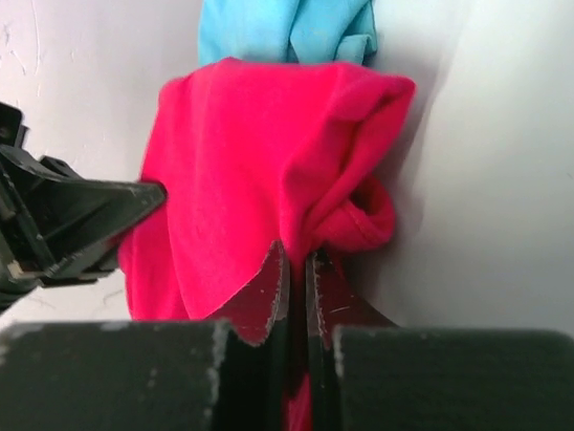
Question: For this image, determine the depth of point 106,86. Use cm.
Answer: ~44.9 centimetres

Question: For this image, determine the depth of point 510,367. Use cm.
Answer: ~3.0 centimetres

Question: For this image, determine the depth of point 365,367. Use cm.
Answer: ~3.0 centimetres

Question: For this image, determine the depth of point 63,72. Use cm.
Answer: ~43.2 centimetres

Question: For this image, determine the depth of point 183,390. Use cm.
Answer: ~3.0 centimetres

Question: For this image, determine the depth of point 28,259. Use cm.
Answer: ~26.2 centimetres

